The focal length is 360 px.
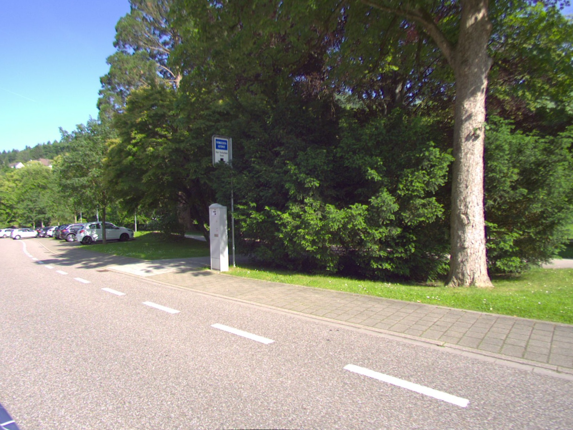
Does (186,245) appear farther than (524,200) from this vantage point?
Yes

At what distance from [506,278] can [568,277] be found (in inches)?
43.7

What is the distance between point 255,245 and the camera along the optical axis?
10.9 m

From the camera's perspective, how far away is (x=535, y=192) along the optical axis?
7637 millimetres

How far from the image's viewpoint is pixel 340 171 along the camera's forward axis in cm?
900

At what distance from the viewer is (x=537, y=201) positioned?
7674 mm

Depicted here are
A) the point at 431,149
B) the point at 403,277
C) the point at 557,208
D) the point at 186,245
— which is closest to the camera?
the point at 431,149

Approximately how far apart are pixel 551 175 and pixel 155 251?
1536cm

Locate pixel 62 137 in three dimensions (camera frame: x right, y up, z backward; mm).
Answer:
(-13636, 4605, -20836)

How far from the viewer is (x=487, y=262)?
23.8 ft

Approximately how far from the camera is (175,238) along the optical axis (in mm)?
24917

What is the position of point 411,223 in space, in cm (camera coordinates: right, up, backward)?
(262, -17, -772)

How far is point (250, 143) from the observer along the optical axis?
30.3 feet

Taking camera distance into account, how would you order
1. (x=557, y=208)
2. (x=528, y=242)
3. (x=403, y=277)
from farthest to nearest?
(x=403, y=277), (x=528, y=242), (x=557, y=208)

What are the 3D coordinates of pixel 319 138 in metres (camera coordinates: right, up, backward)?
(0.93, 2.12, -10.19)

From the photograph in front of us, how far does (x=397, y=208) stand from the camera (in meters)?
7.41

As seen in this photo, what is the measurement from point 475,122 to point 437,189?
1432 millimetres

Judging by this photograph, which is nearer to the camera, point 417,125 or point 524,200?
point 417,125

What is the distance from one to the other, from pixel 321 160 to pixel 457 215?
322 cm

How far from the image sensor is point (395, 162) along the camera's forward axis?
26.8ft

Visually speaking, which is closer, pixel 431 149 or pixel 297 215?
pixel 431 149

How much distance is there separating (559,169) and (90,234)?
25061 mm

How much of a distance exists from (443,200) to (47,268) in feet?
41.4
